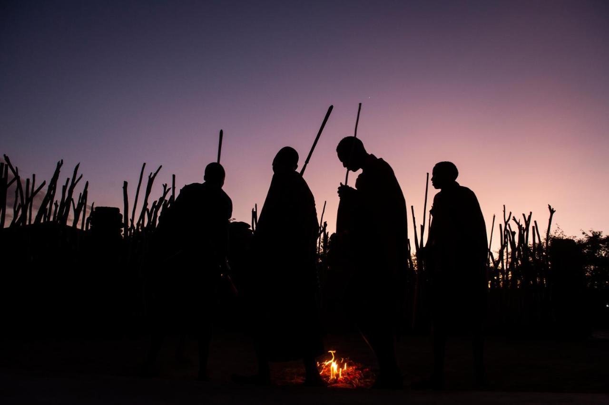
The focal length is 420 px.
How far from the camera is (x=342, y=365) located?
357 centimetres

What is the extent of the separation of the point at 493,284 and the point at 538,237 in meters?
1.03

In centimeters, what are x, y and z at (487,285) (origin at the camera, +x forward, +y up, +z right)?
(278, -56, 122)

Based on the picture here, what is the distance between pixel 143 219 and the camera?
5.71 meters

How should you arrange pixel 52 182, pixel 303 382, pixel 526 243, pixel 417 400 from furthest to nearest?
pixel 526 243 > pixel 52 182 > pixel 303 382 > pixel 417 400

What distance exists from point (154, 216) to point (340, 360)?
3348 millimetres

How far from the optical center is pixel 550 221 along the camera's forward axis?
642cm

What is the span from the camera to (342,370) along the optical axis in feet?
10.6

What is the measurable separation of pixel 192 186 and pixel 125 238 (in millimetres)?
2906

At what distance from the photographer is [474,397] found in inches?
62.0

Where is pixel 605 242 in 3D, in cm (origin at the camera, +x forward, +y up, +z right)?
(3416, -325, 2464)

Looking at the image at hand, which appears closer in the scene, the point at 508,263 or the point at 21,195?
the point at 21,195

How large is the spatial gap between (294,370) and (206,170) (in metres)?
1.79

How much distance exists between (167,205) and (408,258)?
360 cm

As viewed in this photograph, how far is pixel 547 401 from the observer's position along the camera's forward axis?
4.83 ft

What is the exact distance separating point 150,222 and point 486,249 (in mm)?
4469

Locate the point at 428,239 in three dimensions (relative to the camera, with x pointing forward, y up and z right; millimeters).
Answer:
(3428, -303, 1018)

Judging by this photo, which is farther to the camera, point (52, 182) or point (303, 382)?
point (52, 182)

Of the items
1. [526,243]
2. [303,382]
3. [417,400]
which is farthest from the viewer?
[526,243]

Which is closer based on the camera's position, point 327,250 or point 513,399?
point 513,399

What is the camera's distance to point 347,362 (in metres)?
3.74

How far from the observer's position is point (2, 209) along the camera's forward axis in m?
4.91

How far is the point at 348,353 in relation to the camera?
175 inches
